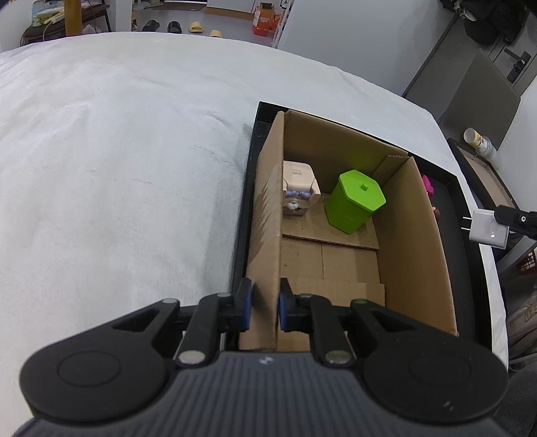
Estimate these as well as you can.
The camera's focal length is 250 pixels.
[request] the green hexagonal container, width
[reply] About 1.9 in.
[request] How far away does the black tray sit from the point where this was shot?
[reply] About 12.6 in.
